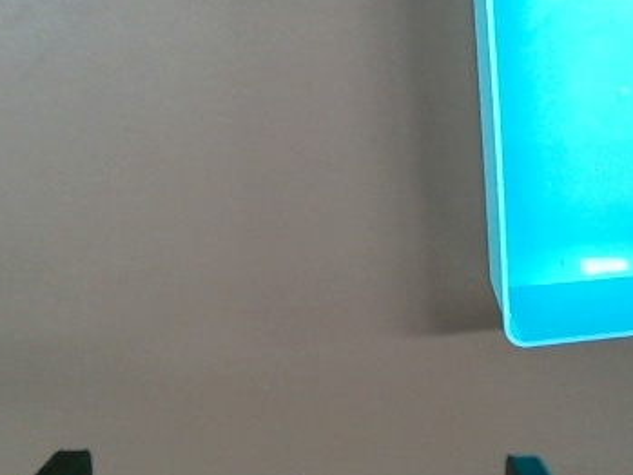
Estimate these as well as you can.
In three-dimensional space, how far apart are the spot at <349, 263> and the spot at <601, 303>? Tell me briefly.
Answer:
Estimated: 19.8 centimetres.
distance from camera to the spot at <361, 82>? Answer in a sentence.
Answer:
Its depth is about 54.2 centimetres.
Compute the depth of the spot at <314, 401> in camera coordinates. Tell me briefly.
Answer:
Around 60.4 centimetres.
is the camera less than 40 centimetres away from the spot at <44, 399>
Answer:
no
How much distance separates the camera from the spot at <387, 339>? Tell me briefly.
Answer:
Close to 58.9 centimetres.
